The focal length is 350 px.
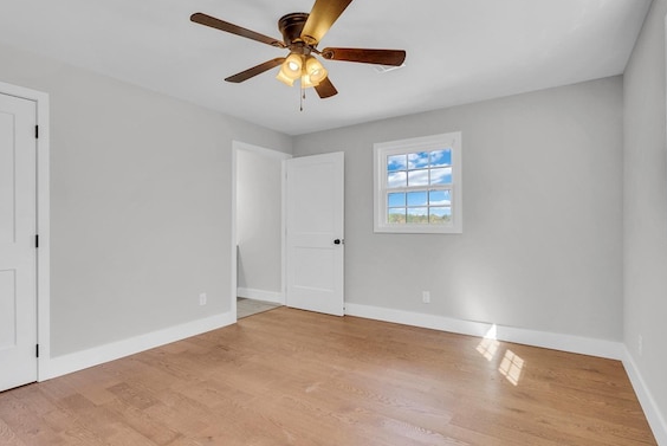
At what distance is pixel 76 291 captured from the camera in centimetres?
279

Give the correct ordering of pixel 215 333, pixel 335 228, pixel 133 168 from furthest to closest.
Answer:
1. pixel 335 228
2. pixel 215 333
3. pixel 133 168

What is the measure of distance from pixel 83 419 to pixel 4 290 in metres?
1.15

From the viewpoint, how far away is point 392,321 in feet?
13.8

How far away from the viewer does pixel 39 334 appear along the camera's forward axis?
2592 millimetres

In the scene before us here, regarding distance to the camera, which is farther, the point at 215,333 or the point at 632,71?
the point at 215,333

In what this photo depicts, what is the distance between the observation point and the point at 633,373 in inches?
100

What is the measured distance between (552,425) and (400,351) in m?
1.36

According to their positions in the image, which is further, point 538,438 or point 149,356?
point 149,356

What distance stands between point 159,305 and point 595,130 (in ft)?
14.4

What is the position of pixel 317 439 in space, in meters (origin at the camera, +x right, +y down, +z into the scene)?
(-0.09, 1.21, 1.92)

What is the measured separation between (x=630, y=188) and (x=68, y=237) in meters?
4.44

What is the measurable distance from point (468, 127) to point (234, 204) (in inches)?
109

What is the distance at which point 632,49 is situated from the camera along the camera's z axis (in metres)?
2.59

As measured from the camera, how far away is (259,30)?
2.31 metres

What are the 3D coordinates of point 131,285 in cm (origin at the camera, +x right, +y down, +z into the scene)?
(-185, 58, 316)

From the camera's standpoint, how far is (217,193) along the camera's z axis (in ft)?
12.9

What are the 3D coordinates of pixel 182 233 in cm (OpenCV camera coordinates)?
(-157, 11, 360)

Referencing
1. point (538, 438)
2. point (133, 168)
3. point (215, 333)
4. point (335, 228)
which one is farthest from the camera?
point (335, 228)

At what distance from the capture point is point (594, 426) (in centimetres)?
204

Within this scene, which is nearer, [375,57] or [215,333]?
[375,57]

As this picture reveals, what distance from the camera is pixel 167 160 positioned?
3.46 metres

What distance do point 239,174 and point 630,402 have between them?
5304mm
